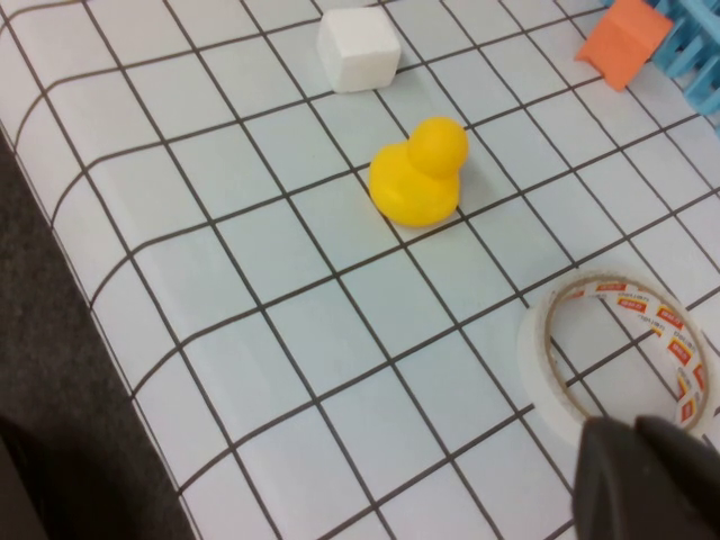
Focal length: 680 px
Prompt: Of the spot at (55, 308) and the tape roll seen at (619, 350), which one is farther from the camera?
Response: the spot at (55, 308)

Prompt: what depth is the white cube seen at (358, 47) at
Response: about 35.9 centimeters

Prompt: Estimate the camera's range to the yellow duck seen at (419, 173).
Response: about 32.9 centimeters

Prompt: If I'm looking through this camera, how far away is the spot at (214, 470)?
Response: about 27.7 centimeters

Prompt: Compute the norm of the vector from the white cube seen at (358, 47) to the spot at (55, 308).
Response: about 94.9 centimeters

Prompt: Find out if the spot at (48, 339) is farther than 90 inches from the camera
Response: no

